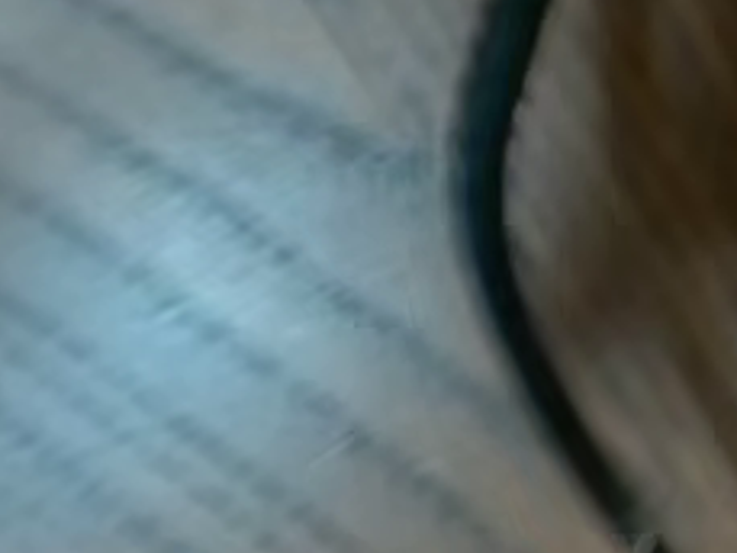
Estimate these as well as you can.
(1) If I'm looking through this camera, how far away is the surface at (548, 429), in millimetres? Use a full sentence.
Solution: The distance from the camera to the surface at (548, 429) is 121 mm.
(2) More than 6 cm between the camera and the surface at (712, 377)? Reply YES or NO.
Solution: YES
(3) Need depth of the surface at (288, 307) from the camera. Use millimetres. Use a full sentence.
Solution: Along the camera's viewing axis, the surface at (288, 307) is 121 mm out.
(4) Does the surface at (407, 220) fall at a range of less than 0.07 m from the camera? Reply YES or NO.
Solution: NO
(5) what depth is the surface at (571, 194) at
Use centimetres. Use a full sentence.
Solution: Relative to the camera, the surface at (571, 194) sits at a depth of 10.8 cm.
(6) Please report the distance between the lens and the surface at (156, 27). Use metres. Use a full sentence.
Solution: The range from the camera to the surface at (156, 27) is 0.110 m.
